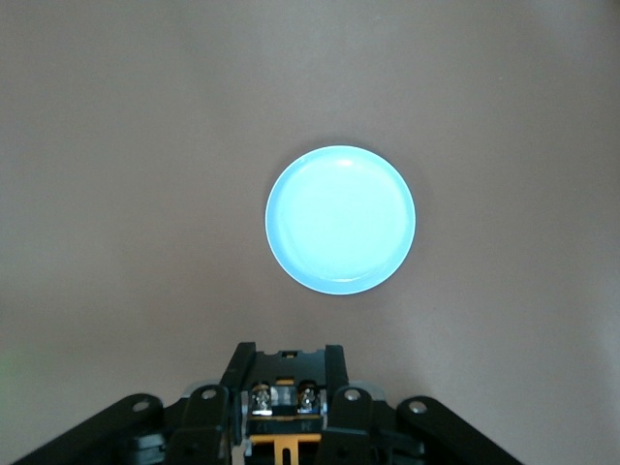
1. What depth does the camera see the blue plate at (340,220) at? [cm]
48.1
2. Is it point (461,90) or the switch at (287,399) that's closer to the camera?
switch at (287,399)
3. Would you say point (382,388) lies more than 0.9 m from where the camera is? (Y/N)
N
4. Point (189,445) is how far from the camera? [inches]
3.4
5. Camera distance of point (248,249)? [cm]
49.9
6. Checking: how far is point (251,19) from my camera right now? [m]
0.457
